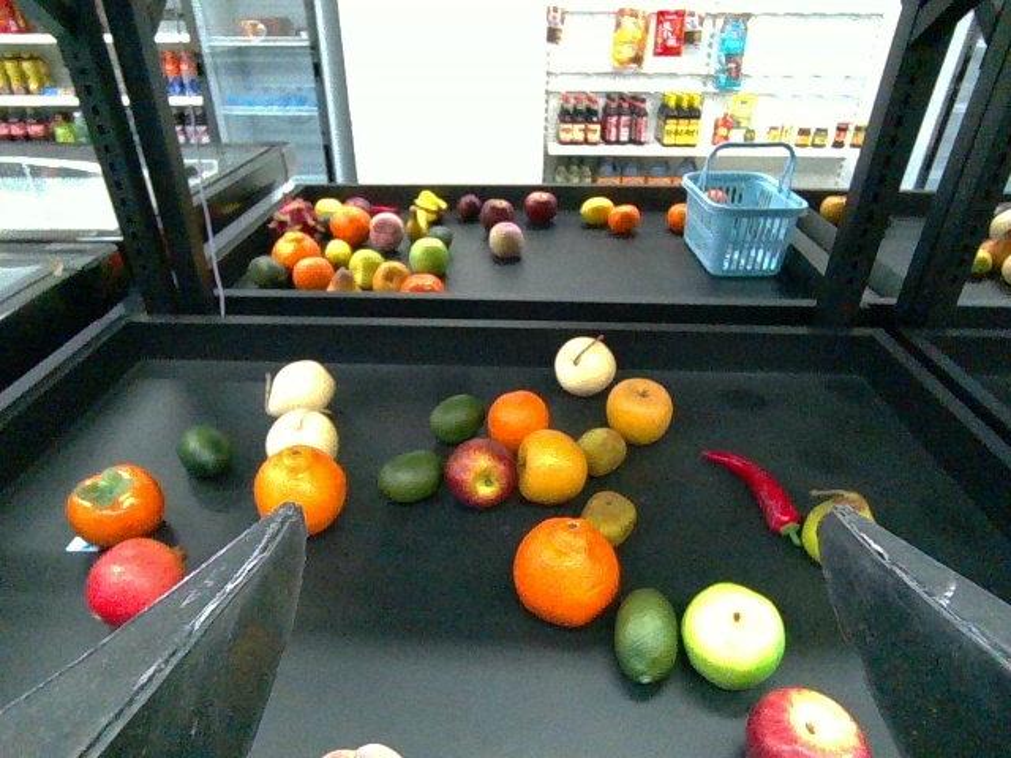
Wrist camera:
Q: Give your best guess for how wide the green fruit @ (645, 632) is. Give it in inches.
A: about 2.2 inches
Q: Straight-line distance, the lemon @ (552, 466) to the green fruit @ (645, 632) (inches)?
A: about 8.4 inches
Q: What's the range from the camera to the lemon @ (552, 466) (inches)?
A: about 27.7 inches
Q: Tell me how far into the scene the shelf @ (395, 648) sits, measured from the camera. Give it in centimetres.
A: about 57.1 centimetres
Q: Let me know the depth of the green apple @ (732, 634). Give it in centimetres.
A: about 53.0 centimetres
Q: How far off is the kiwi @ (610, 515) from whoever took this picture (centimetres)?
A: about 66.0 centimetres
